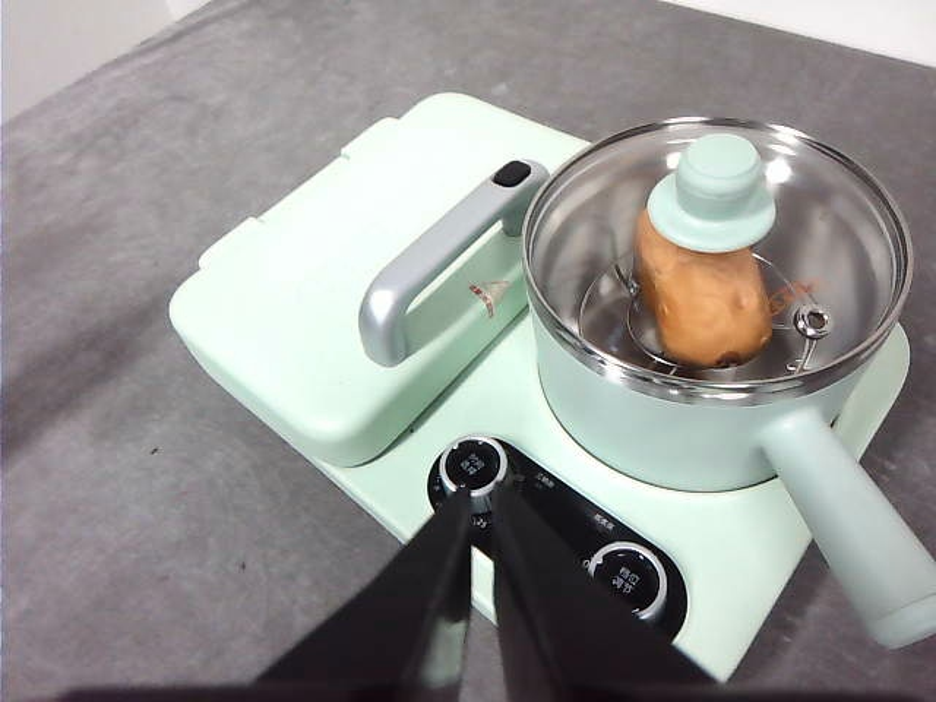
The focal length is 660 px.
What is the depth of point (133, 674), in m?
0.342
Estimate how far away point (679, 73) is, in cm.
58.9
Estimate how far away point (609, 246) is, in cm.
33.2
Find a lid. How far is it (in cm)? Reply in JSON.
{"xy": [834, 256], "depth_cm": 28.8}
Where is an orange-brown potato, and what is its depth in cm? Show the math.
Location: (707, 299)
Edges: (642, 296), (759, 275)
Apparent size = sqrt((759 - 642)**2 + (296 - 275)**2) = 119 px
Actual size ~ 4.9 cm
Depth = focal length * actual size / apparent size = 660 * 4.9 / 119 = 27.2 cm
